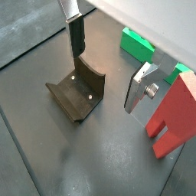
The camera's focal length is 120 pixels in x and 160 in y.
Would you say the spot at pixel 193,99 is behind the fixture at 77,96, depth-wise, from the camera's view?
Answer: no
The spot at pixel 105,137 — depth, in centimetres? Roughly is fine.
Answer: I'd estimate 29 cm.
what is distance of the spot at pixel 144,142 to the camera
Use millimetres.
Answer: Approximately 290 mm.
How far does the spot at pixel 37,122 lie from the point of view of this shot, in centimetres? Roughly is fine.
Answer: It's 31 cm away.
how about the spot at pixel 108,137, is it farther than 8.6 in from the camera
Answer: yes
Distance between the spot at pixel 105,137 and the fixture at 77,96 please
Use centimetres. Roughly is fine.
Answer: About 12 cm apart.
